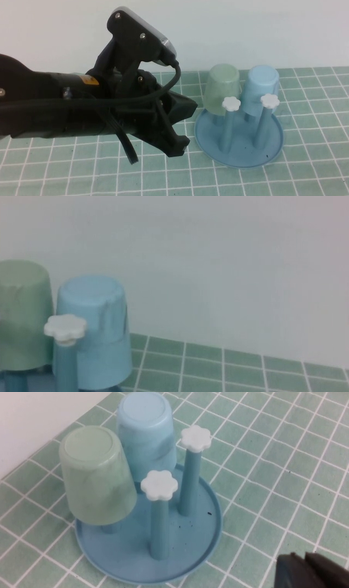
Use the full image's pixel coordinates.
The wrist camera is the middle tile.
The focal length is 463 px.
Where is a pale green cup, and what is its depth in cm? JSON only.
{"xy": [17, 311], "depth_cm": 33.4}
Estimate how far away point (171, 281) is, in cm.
46.7
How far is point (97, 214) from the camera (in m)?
0.449
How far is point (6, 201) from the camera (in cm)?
46.1
